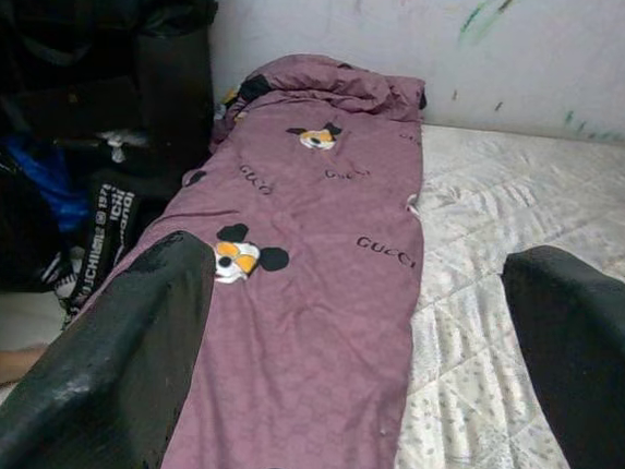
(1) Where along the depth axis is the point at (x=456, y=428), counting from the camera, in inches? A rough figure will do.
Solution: The point at (x=456, y=428) sits about 19 inches away.
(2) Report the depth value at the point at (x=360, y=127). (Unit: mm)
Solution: Approximately 1093 millimetres.
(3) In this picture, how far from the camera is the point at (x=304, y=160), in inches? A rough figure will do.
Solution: Estimated at 37 inches.
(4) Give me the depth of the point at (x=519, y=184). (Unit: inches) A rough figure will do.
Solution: It's 38 inches away.
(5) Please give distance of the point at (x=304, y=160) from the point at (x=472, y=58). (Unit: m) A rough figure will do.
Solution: Around 0.57 metres, point to point.
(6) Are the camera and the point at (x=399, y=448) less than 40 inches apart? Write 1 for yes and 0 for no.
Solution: 1
